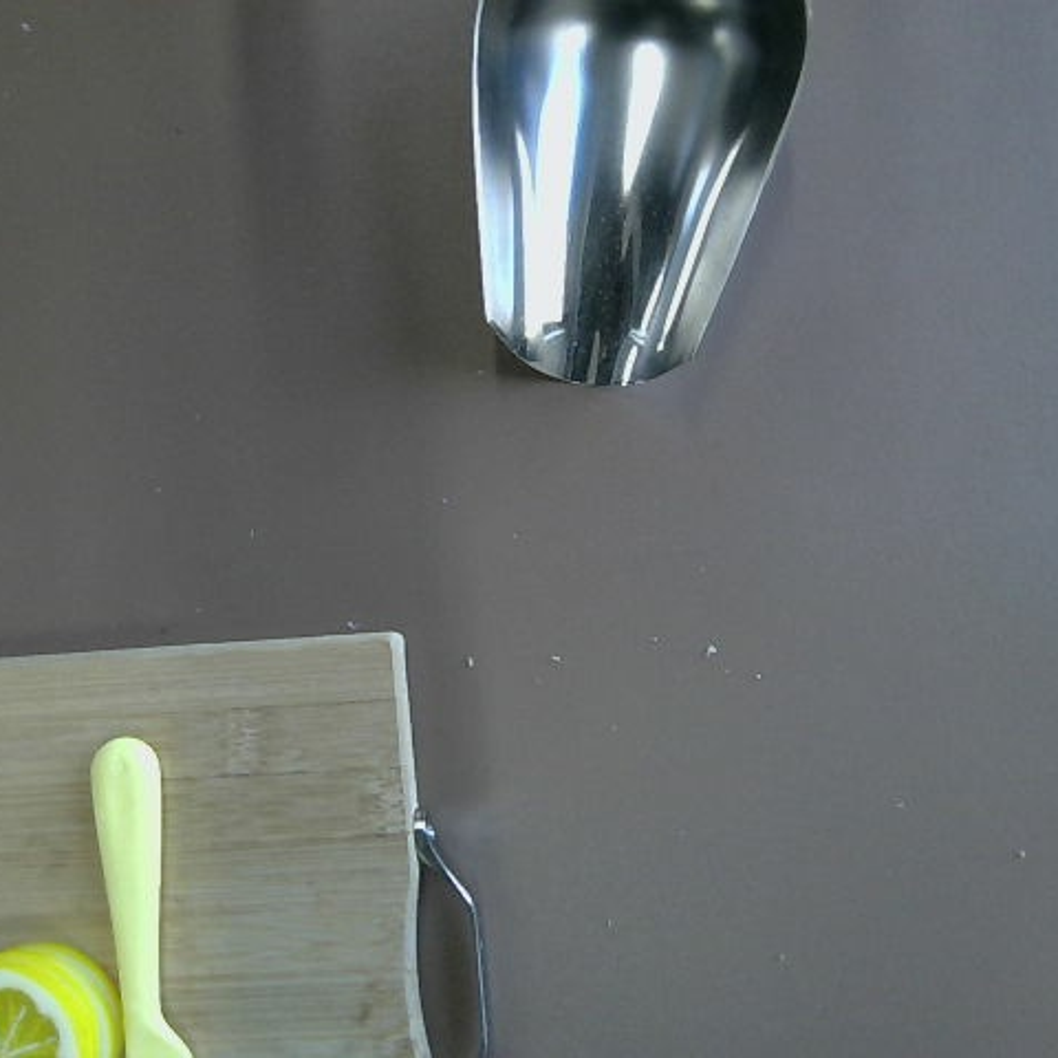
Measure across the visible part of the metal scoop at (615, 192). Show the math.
Physical size ≈ 8.4 cm
Endpoints: (479, 192), (759, 192)
Apparent size = 759 - 479 = 280 px
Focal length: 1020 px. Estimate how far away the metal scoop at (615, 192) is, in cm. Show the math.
Depth = focal length × physical size / apparent size = 1020 × 8.4 / 280 = 30.6 cm
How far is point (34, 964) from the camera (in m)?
0.330
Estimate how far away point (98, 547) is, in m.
0.353
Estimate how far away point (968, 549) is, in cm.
33.3
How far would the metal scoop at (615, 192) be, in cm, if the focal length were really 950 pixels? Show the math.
Depth = focal length × physical size / apparent size = 950 × 8.4 / 280 = 28.5 cm
